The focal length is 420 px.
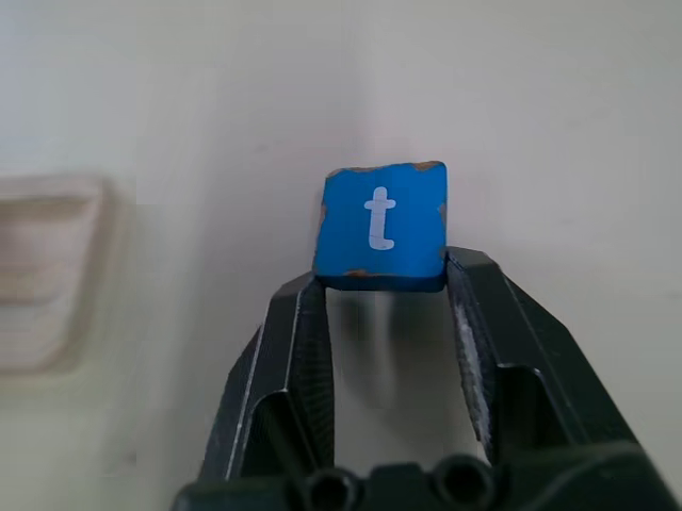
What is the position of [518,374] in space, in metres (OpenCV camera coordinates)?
(0.027, 0.018, 0.063)

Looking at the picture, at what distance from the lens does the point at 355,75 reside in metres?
0.138

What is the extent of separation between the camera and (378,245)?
0.098m

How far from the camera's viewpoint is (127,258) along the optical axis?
12.1cm

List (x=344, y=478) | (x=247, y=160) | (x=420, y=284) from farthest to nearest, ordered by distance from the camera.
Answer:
(x=247, y=160), (x=420, y=284), (x=344, y=478)

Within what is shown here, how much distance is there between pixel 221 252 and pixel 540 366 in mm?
89

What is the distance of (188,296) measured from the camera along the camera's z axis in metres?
0.118

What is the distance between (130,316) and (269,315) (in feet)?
0.183

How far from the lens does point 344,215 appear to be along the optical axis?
10.4 cm

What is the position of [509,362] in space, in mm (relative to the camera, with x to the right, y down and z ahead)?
(26, 16, 63)

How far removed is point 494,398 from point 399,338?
4.3cm

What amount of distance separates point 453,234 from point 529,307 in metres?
0.047

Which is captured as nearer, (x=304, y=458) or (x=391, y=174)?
(x=304, y=458)

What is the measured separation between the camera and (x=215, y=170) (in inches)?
5.18

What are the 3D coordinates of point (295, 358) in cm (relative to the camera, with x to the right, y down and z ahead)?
(-0.7, 1.7, 7.0)

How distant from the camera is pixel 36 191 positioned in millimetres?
127

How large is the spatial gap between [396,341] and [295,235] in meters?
0.041

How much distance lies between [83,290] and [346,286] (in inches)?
2.97

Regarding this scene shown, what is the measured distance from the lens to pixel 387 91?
0.135 m

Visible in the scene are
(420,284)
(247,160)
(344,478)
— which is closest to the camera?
(344,478)

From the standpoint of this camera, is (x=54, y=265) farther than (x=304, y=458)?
Yes

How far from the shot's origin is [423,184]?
0.104m

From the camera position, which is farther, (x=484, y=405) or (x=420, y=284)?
(x=420, y=284)
